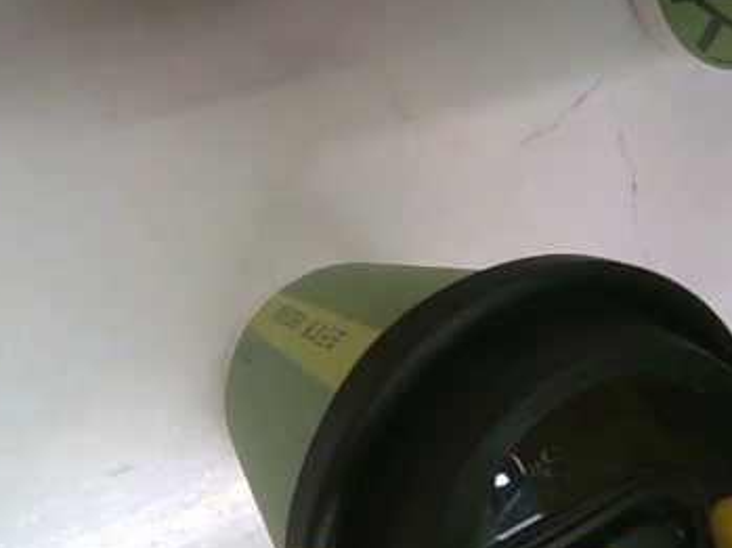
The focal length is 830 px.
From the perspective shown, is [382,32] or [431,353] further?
[382,32]

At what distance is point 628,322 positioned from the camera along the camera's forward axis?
0.116m

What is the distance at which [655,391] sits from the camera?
0.374ft

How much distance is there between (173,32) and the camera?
7.89 inches

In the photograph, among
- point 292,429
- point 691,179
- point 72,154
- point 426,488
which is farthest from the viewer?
point 691,179

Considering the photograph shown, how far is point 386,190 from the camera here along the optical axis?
22.6 centimetres

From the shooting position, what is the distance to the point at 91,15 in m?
0.193

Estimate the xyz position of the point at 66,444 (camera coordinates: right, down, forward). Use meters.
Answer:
(-0.071, 0.041, 0.203)

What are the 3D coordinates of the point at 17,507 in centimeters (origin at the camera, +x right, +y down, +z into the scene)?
(-8.2, 5.5, 20.1)

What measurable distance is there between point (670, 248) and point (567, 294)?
0.532 feet

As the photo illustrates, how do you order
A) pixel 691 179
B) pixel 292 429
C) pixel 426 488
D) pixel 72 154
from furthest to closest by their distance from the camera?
pixel 691 179
pixel 72 154
pixel 292 429
pixel 426 488

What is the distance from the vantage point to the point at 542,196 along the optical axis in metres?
0.245

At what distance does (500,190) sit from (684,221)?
73 millimetres

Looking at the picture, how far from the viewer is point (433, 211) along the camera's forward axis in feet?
0.760

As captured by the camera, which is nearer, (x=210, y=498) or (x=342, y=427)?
(x=342, y=427)

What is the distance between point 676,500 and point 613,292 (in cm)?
3.2

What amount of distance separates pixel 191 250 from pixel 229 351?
0.028m

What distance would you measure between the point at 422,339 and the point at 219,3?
0.125 m

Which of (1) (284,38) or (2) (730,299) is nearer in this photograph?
(1) (284,38)

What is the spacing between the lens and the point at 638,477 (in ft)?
0.371

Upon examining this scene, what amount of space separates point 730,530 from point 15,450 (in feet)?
0.522

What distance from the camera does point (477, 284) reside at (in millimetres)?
118

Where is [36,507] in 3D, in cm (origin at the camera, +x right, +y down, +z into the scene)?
(-7.8, 5.6, 20.2)
